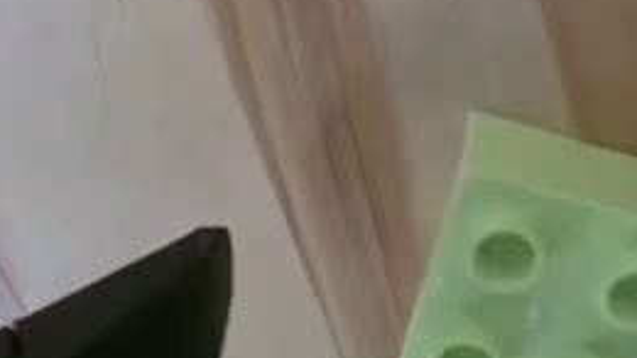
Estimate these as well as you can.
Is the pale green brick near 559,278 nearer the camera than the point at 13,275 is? yes
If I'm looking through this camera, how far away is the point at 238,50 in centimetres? Estimated at 11.4 cm.
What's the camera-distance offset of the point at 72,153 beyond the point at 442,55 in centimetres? Depth difference is 2.0 cm.
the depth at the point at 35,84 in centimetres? The camera is 12.4 cm from the point at 35,84.
